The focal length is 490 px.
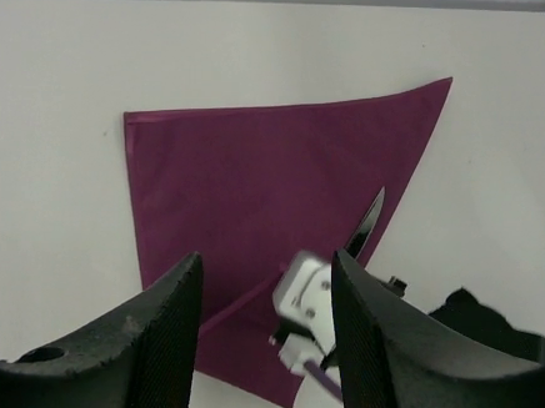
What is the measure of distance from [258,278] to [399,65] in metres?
0.398

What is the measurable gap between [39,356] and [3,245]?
48.7cm

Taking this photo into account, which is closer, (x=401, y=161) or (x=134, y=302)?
(x=134, y=302)

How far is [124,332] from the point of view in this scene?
84 millimetres

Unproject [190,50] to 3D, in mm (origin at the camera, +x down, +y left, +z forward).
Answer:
(-203, 108, 639)

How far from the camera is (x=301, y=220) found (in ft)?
1.936

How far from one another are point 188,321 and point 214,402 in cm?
41.3

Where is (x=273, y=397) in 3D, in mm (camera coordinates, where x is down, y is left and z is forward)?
(199, 0, 506)

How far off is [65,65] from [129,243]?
0.239 meters

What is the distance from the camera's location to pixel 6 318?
47.1 cm

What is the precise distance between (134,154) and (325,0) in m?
0.393

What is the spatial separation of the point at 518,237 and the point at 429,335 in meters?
0.660

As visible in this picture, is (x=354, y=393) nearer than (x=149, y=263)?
Yes

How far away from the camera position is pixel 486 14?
0.825 m

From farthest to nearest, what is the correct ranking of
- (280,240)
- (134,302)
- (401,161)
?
(401,161)
(280,240)
(134,302)

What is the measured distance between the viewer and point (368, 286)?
0.111 meters

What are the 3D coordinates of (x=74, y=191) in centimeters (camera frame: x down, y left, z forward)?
(-1.4, 21.7, 53.3)

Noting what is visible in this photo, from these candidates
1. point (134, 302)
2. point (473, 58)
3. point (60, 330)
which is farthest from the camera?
point (473, 58)

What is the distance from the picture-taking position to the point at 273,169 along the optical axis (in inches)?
23.82

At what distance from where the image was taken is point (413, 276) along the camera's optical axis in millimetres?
604

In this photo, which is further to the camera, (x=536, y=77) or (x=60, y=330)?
(x=536, y=77)

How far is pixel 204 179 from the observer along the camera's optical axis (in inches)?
22.67

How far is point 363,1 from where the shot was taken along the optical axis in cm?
76.3
